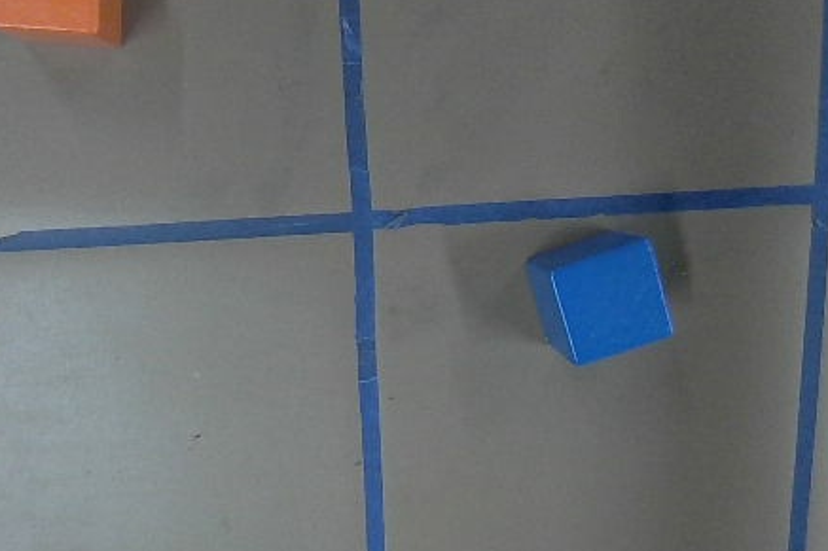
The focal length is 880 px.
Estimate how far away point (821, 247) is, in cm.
46.0
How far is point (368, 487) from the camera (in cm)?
48.6
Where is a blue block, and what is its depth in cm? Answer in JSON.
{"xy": [599, 292], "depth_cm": 41.1}
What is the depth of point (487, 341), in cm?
46.8
